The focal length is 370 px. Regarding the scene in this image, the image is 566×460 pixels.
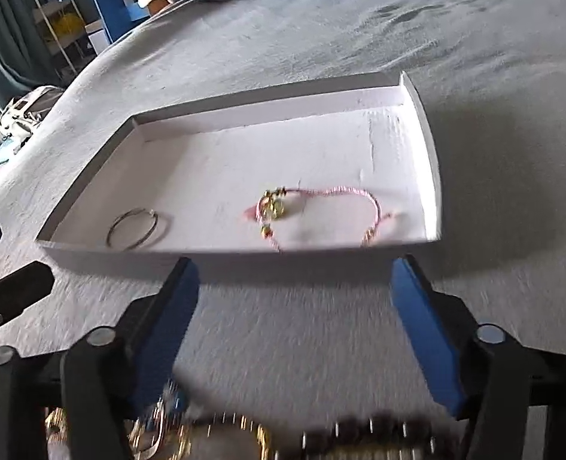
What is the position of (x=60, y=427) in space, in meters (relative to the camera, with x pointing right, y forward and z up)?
(-0.131, 0.168, -0.124)

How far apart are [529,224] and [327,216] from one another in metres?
0.13

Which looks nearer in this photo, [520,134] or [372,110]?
[520,134]

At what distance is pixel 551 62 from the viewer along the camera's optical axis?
0.31 metres

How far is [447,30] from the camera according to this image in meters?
0.42

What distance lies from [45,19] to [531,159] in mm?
2279

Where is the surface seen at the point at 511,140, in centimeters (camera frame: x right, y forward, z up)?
(18.3, 24.6, 6.5)

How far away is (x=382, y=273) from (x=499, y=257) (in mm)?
72

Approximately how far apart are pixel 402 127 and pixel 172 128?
0.761 feet

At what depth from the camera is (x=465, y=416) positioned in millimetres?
67

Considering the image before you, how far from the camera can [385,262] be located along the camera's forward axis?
0.18 metres

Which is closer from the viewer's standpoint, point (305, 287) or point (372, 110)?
point (305, 287)

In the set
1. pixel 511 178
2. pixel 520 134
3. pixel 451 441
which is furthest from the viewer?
pixel 520 134

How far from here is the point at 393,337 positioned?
17.6cm

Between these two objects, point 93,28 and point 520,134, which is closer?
point 520,134

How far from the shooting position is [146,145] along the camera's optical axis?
377mm

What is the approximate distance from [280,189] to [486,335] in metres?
0.20

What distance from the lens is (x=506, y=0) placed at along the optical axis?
0.47 meters

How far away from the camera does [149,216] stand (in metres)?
0.29

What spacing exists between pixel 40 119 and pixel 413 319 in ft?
5.36

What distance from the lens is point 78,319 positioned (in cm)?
23.3

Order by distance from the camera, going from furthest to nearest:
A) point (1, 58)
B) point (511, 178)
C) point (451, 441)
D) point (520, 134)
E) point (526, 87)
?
point (1, 58) → point (526, 87) → point (520, 134) → point (511, 178) → point (451, 441)

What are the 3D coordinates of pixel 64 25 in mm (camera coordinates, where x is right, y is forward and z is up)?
(-1298, 1618, 1127)
